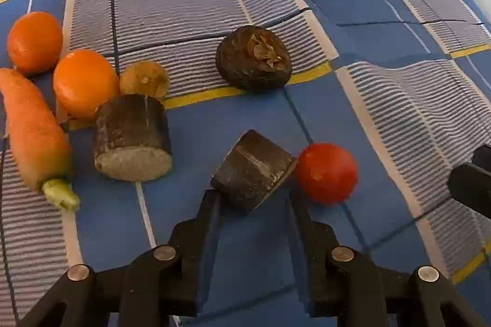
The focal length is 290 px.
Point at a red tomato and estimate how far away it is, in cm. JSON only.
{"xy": [327, 169], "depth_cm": 12.3}
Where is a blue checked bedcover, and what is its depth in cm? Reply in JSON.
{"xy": [406, 76], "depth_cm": 20.4}
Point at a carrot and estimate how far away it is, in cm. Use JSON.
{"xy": [39, 144], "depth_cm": 10.0}
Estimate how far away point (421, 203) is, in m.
0.142
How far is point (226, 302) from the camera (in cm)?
10.4
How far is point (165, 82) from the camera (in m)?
0.144
